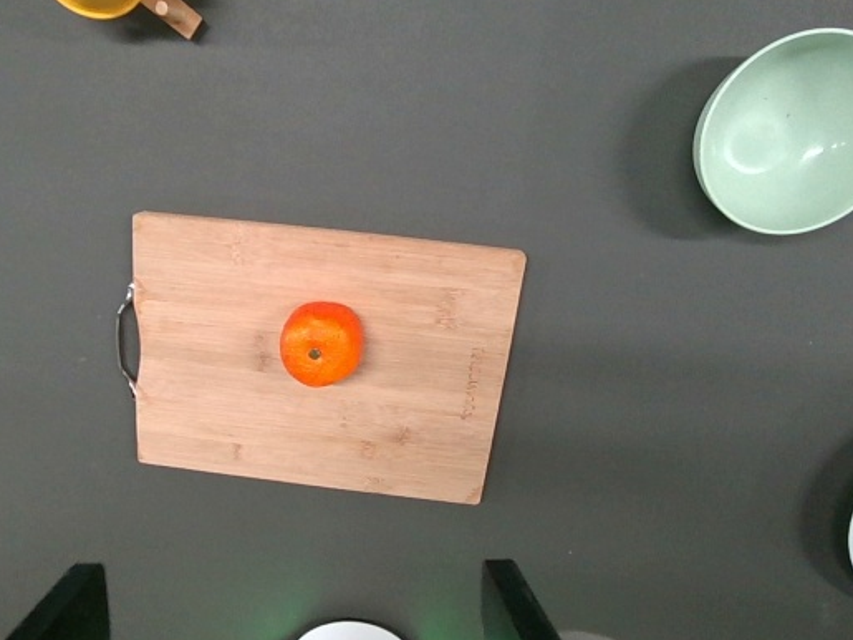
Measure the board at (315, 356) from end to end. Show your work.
Physical span ≈ 32.5 cm
Edge pixels: (139, 336), (504, 379)
Span in pixels = √((504 − 139)² + (379 − 336)²) = 368 px
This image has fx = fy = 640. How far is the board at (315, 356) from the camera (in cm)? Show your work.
Depth = focal length × physical span / span in pixels = 640 × 32.5 / 368 = 56.5 cm
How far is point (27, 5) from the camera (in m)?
0.502
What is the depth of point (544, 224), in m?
0.525
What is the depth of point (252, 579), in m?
0.663
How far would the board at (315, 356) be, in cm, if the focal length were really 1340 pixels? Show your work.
Depth = focal length × physical span / span in pixels = 1340 × 32.5 / 368 = 118.3 cm
